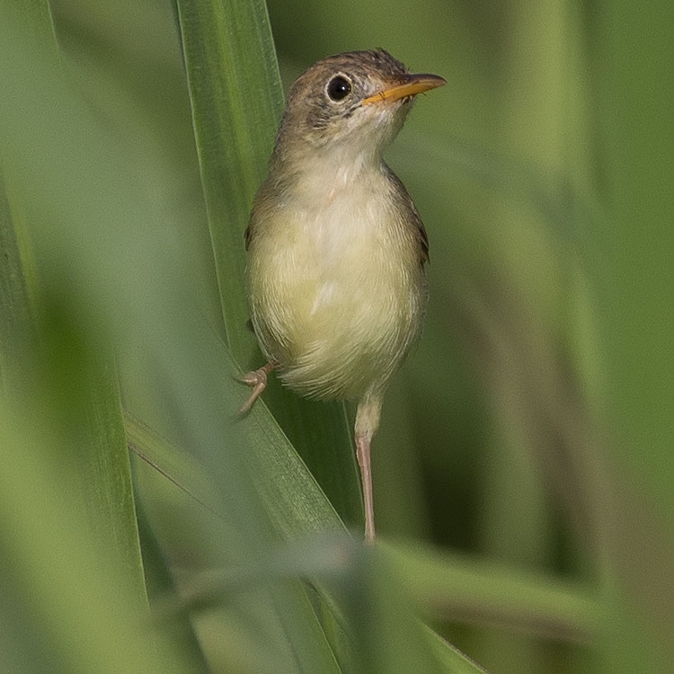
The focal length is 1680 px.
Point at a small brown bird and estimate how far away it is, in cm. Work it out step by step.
Position in the image: (338, 243)
Edges: (345, 53), (367, 538)
Apparent size = √((367 - 345)² + (538 - 53)²) = 485 px
Actual size ≈ 8.2 cm
Depth = focal length · actual size / apparent size = 1680 · 8.2 / 485 = 28.4 cm
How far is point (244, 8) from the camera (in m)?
0.253
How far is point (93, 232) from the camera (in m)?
0.170
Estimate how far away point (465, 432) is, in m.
0.356
